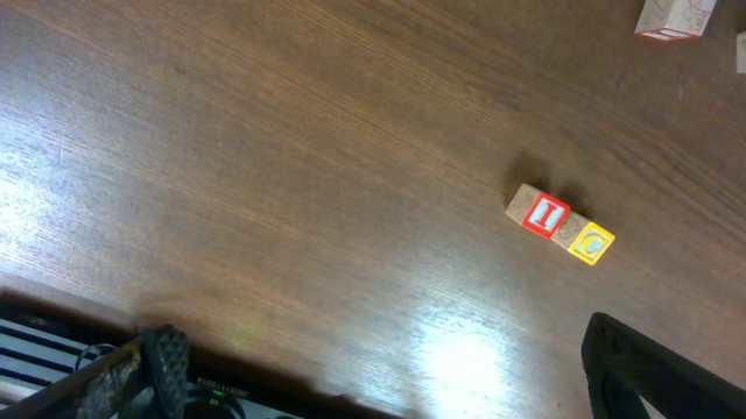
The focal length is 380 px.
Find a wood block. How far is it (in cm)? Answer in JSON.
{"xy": [581, 236], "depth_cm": 29.7}
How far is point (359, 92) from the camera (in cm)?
28.1
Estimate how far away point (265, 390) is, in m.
0.338
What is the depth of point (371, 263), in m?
0.326
